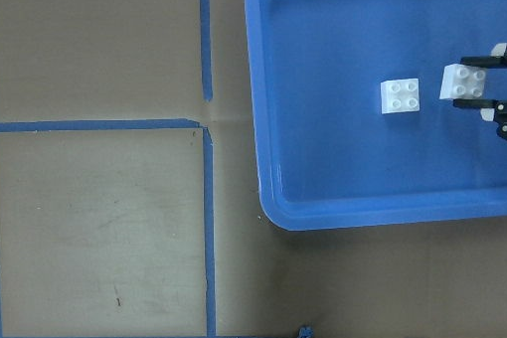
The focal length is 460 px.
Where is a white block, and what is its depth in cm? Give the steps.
Pixel: (399, 93)
Endpoints: (381, 97), (417, 95)
Size in pixels = √((417 − 381)² + (97 − 95)²) = 36 px
Physical size ≈ 3.6 cm
Distance from the camera = focal length × physical size ÷ size in pixels = 460 × 3.6 ÷ 36 = 46.0 cm
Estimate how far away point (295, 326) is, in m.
0.504
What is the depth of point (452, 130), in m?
0.477
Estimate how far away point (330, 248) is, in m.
0.494
